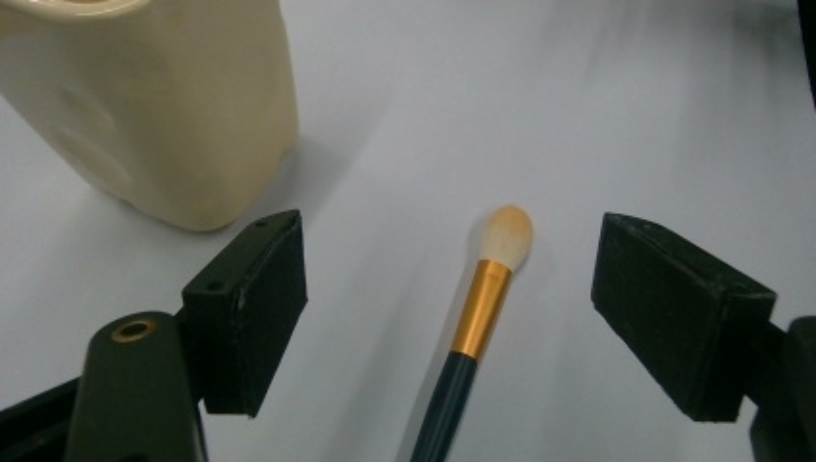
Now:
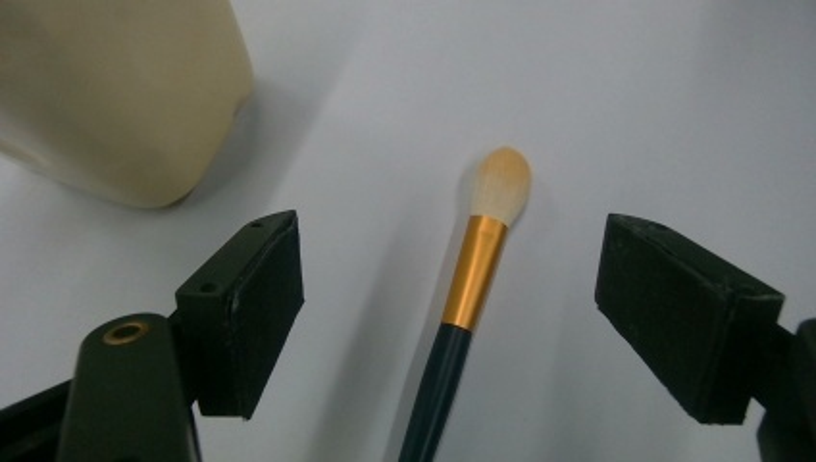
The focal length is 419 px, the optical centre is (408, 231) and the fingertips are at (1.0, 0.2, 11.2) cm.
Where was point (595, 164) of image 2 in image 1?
[589, 225]
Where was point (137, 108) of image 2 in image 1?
[214, 139]
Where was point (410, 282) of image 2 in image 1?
[422, 316]
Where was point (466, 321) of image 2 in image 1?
[473, 351]
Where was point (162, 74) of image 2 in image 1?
[237, 115]
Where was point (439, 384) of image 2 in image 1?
[447, 405]
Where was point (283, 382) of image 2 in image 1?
[297, 398]
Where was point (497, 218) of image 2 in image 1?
[503, 263]
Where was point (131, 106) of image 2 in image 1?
[211, 137]
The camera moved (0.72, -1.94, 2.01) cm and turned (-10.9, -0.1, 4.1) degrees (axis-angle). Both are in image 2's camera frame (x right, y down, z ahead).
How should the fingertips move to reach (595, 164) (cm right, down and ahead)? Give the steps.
In image 1: (589, 225)
Lens distortion: small
Without the rotation = (589, 225) rotated by (10.9, 0.1, -4.1) degrees = (590, 131)
Shift in y = 131 - 164 = -33 px
Pixels from centre = 131 - 231 = -100 px
Depth = (focal length * move down - pixels from centre * move ahead) / shift = (419 * (-1.94) - (-100) * 2.01) / (-33) = (-812.86 - (-201)) / (-33) = -611.86 / (-33) = 18.5 cm
Right of the camera = (x - centre x) * depth / focal length = (595 - 408) * 18.5 / 419 = 8.3 cm
Down from the camera = (y - centre y) * depth / focal length = (164 - 231) * 18.5 / 419 = -3.0 cm
From the fingertips = (right, down, depth) - fingertips = (8.3, -3.0, 18.5) - (1.0, 0.2, 11.2) = (7.3, -3.2, 7.3) cm
If I closed now, would that point be between the fingertips? no
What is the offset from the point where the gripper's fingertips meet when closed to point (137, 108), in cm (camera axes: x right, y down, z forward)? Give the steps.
In image 1: (214, 139)
Lens distortion: small
Without the rotation = (214, 139) rotated by (10.9, 0.1, -4.1) degrees = (194, 66)
Shift in x = 194 - 137 = 57 px
Pixels from centre = 194 - 408 = -214 px
Depth = (focal length * move right - pixels from centre * move ahead) / shift = (419 * 0.72 - (-214) * 2.01) / 57 = (301.68 - (-430.14)) / 57 = 731.82 / 57 = 12.8 cm
Right of the camera = (x - centre x) * depth / focal length = (137 - 408) * 12.8 / 419 = -8.3 cm
Down from the camera = (y - centre y) * depth / focal length = (108 - 231) * 12.8 / 419 = -3.8 cm
From the fingertips = (right, down, depth) - fingertips = (-8.3, -3.8, 12.8) - (1.0, 0.2, 11.2) = (-9.3, -4.0, 1.6) cm
If I closed now, would that point be between the fingertips? no
